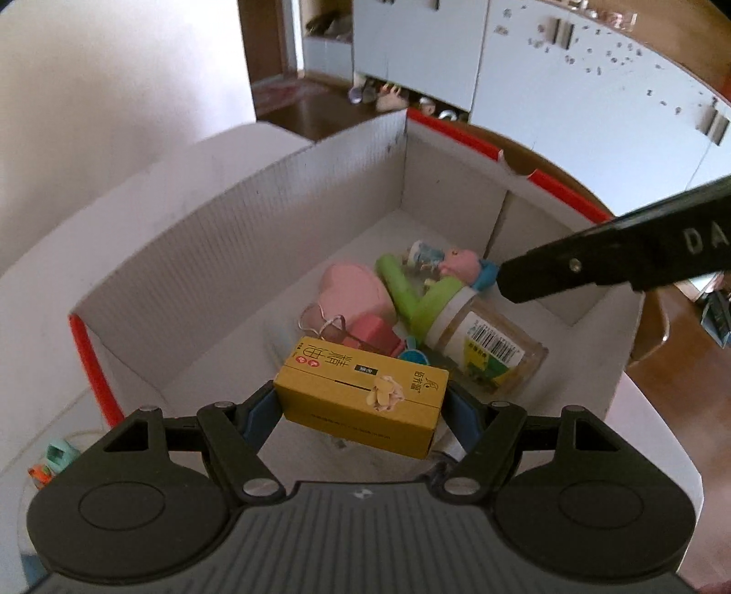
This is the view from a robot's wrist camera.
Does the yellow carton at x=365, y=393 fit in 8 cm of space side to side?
yep
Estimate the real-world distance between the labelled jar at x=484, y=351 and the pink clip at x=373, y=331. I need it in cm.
7
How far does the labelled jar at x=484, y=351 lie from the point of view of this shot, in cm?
17
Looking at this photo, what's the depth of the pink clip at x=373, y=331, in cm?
20
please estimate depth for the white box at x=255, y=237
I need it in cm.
20
